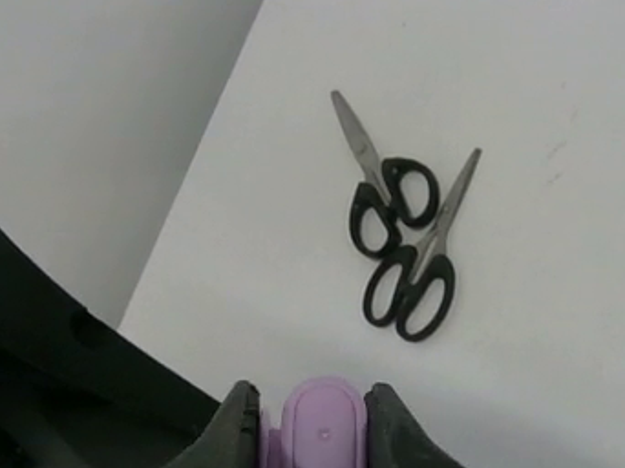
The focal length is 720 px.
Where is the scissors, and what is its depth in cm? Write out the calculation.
Position in the image: (421, 260)
Edge pixels: (395, 324), (480, 153)
Apparent size = √((480 − 395)² + (324 − 153)²) = 191 px
Real size ≈ 10.8 cm
Distance from the camera = focal length × real size / apparent size = 720 × 10.8 / 191 = 40.7 cm
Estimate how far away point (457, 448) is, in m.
0.357
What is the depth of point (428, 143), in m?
0.438
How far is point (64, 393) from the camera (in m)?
0.137
